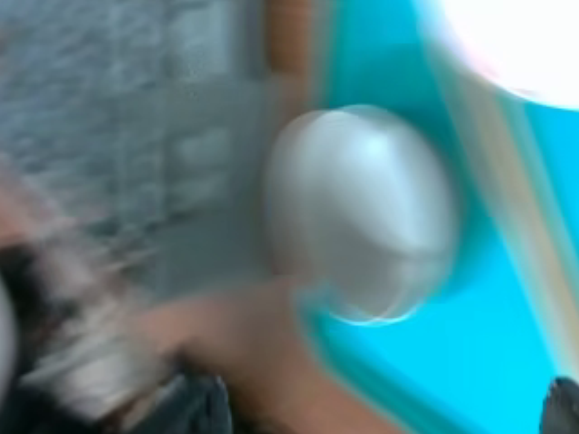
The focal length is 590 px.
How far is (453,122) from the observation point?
1.038 feet

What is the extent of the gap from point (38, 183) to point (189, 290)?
8.59 inches

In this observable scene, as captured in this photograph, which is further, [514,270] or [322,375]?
[322,375]

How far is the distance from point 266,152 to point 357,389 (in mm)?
186

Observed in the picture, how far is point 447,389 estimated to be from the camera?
360 millimetres

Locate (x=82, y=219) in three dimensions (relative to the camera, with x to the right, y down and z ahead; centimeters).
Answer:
(-16.9, 0.1, 52.1)

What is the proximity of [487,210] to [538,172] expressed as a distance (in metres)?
0.039

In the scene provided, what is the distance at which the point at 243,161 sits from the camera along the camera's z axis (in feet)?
1.407

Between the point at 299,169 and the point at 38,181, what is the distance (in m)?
0.311

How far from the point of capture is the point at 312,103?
0.414 meters

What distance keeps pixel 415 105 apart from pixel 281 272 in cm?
20.1

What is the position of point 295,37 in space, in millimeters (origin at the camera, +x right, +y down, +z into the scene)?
(6, -126, 409)

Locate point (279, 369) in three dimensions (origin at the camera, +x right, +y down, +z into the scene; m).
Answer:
(-0.006, 0.131, 0.516)

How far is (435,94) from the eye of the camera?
1.058ft

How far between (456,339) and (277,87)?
21.1 cm

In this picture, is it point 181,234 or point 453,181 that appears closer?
point 453,181

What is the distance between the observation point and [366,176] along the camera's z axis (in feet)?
1.120

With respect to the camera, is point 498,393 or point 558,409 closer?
point 558,409

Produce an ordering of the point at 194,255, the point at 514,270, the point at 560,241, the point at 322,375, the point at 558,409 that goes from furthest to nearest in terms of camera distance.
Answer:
the point at 322,375
the point at 194,255
the point at 514,270
the point at 560,241
the point at 558,409

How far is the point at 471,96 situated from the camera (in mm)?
303

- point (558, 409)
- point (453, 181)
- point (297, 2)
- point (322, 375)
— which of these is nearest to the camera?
point (558, 409)

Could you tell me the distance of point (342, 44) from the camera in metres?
0.371

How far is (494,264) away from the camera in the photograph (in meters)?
0.312
